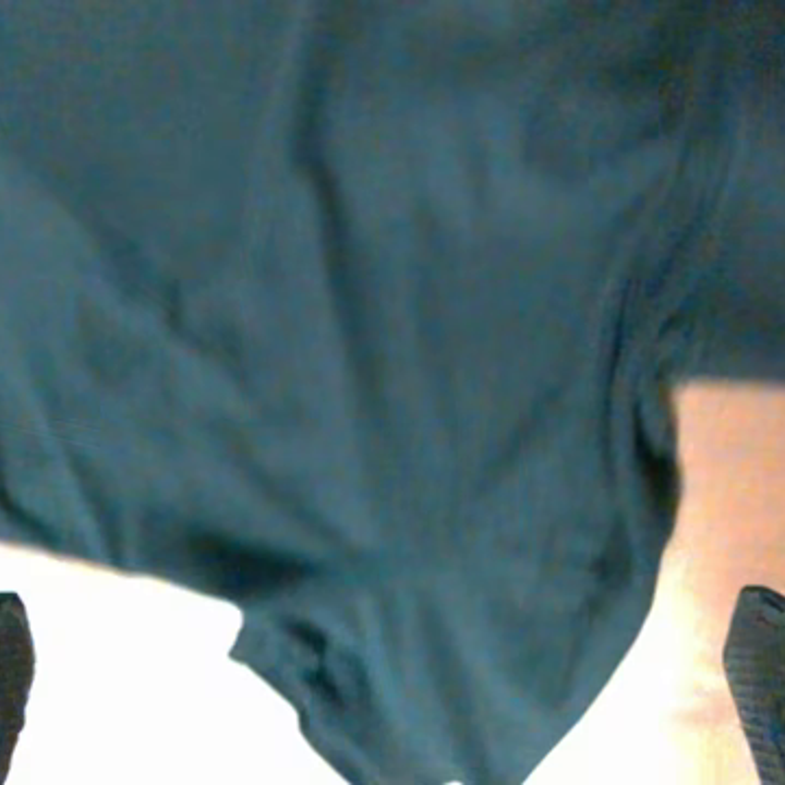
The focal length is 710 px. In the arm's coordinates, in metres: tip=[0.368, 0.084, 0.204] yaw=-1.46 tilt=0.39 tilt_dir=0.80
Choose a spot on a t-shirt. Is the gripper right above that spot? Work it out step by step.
T-shirt: pixel (227, 291)
Spot straight below the gripper: (503, 407)
Offset right in the picture ~ -0.126 m
Offset up in the picture ~ 0.049 m
Picture right, in the arm's axes = (cos(yaw), sin(yaw)) = (cos(-1.46), sin(-1.46)) = (0.111, -0.994)
Picture up, in the arm's axes = (-sin(yaw), cos(yaw)) = (0.994, 0.111)
Move = offset right * picture right + offset up * picture up = -0.126 * (0.111, -0.994) + 0.049 * (0.994, 0.111) = (0.035, 0.131) m
Target = tip + move = (0.368, 0.084) + (0.035, 0.131) = (0.403, 0.215) m
Length of the move = sqrt(0.035**2 + 0.131**2) = 0.136 m
Lined up (within 0.02 m)? 0.136 >= 0.02, so no
